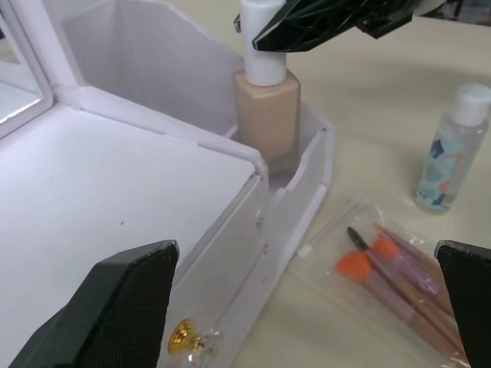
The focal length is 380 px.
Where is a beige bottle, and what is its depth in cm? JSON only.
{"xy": [266, 87], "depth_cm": 22.4}
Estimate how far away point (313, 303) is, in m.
0.252
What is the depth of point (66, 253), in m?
0.134
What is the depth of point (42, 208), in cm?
15.0
